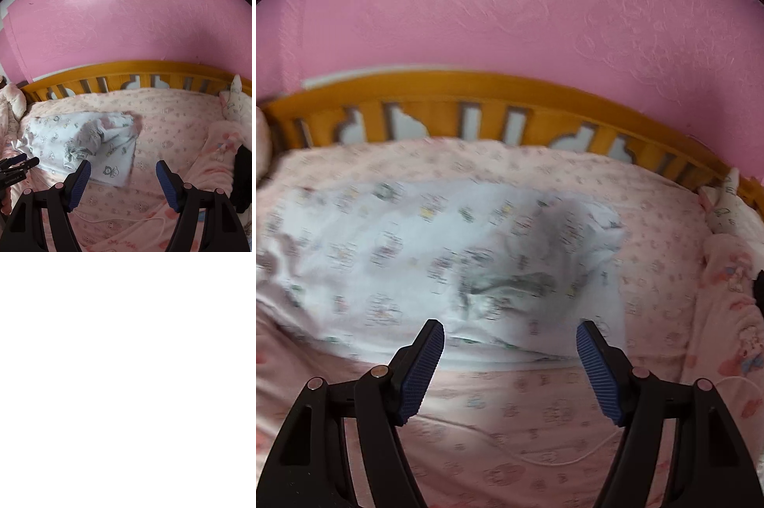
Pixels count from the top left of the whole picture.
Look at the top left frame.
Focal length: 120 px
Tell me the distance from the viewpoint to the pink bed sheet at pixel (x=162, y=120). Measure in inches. 18.4 in
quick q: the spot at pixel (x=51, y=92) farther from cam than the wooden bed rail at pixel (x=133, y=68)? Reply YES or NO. YES
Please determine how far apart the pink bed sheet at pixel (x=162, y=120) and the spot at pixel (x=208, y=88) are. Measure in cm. 32.6 cm
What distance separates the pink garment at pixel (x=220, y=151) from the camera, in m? 0.270 m
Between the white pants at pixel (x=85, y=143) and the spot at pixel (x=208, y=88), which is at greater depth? The spot at pixel (x=208, y=88)
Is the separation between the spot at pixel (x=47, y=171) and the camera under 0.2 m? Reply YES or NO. NO
